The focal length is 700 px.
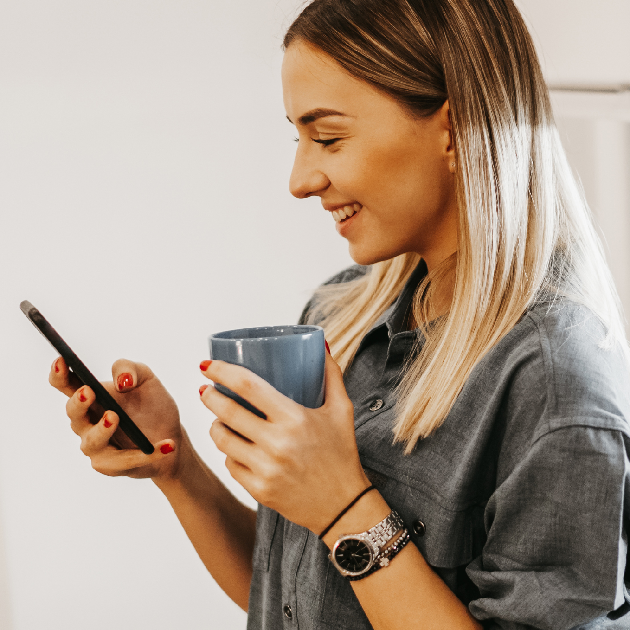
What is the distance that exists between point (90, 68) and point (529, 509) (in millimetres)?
1277

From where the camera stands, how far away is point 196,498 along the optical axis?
888 millimetres

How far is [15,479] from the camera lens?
1.46 meters

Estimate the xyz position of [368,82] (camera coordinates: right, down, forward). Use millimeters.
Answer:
(54, -236, 710)

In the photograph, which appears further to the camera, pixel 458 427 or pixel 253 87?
pixel 253 87

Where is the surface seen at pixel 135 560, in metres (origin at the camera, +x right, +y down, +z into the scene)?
(-0.40, 0.55, 1.55)

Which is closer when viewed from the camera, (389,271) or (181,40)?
(389,271)

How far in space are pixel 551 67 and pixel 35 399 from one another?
1381 millimetres

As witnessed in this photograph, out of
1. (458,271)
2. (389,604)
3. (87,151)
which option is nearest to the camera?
(389,604)

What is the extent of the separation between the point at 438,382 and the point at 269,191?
0.99 m

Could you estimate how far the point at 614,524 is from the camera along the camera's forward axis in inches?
21.4

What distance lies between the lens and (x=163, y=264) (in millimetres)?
1531

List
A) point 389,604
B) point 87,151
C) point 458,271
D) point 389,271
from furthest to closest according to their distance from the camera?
point 87,151 > point 389,271 > point 458,271 > point 389,604

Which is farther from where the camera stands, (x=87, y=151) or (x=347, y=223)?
(x=87, y=151)

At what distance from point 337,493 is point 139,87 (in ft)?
3.81

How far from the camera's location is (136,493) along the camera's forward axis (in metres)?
1.54

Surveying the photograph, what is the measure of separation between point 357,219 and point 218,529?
0.45 meters

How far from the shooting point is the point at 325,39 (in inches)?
28.7

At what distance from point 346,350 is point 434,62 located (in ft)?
1.19

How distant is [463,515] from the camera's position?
0.63 meters

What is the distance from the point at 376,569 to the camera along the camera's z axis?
595 mm

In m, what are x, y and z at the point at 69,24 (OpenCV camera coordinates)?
(-0.50, -0.59, 1.43)

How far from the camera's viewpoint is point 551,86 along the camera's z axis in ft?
5.38
